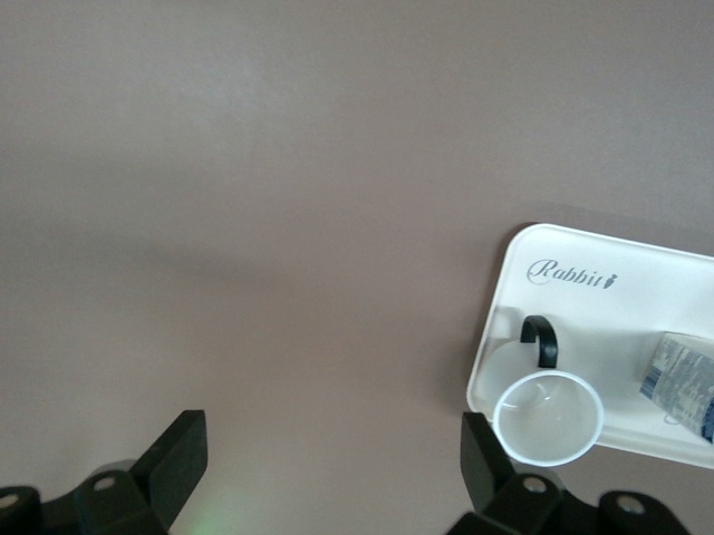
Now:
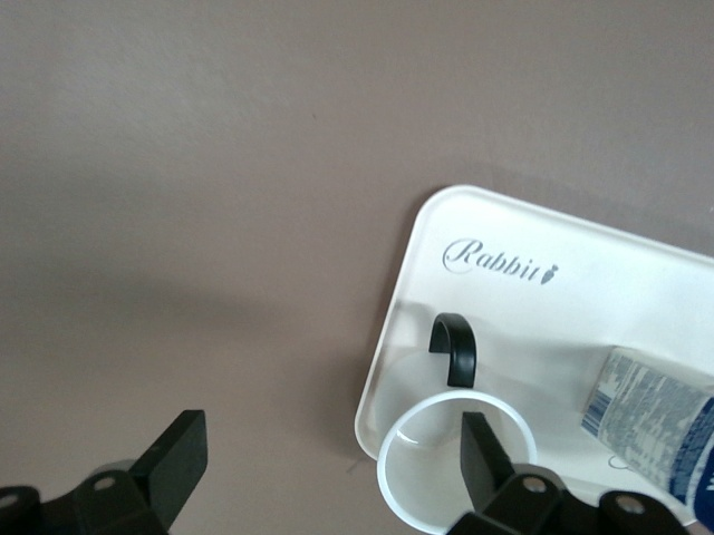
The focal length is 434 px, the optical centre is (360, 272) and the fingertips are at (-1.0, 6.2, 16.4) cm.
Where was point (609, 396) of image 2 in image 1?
[660, 369]
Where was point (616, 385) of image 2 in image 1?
[666, 361]
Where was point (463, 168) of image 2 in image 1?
[540, 209]
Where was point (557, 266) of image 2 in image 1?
[616, 275]
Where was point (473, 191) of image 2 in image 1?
[549, 226]
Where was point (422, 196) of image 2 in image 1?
[510, 232]
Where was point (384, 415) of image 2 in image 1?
[493, 388]
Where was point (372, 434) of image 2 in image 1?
[480, 401]
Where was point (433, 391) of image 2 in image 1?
[527, 372]
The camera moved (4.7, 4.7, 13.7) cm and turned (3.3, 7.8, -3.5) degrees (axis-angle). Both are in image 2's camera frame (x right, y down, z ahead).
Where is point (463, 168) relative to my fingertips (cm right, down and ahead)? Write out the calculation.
Same point in image 1: (540, 209)
Lens distortion: small
Without the rotation = (540, 209) rotated by (-3.3, -7.8, 3.5) degrees = (476, 245)
Shift in y = 245 - 168 = 77 px
Pixels from centre = 245 - 272 = -27 px
Depth = (focal length * move down - pixels from centre * move ahead) / shift = (434 * 4.7 - (-27) * 13.7) / 77 = (2039.8 - (-369.9)) / 77 = 2409.7 / 77 = 31.3 cm
Right of the camera = (x - centre x) * depth / focal length = (463 - 360) * 31.3 / 434 = 7.4 cm
Down from the camera = (y - centre y) * depth / focal length = (168 - 272) * 31.3 / 434 = -7.5 cm
From the fingertips = (right, down, depth) - fingertips = (7.4, -7.5, 31.3) - (-1.0, 6.2, 16.4) = (8.4, -13.7, 14.9) cm
Between the fingers? no
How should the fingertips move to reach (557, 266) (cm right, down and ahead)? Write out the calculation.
Same point in image 1: (616, 275)
Lens distortion: small
Without the rotation = (616, 275) rotated by (-3.3, -7.8, 3.5) degrees = (541, 312)
Shift in y = 312 - 266 = 46 px
Pixels from centre = 312 - 272 = 40 px
Depth = (focal length * move down - pixels from centre * move ahead) / shift = (434 * 4.7 - 40 * 13.7) / 46 = (2039.8 - 548) / 46 = 1491.8 / 46 = 32.4 cm
Right of the camera = (x - centre x) * depth / focal length = (557 - 360) * 32.4 / 434 = 14.7 cm
Down from the camera = (y - centre y) * depth / focal length = (266 - 272) * 32.4 / 434 = -0.4 cm
From the fingertips = (right, down, depth) - fingertips = (14.7, -0.4, 32.4) - (-1.0, 6.2, 16.4) = (15.7, -6.6, 16.0) cm
Between the fingers? no
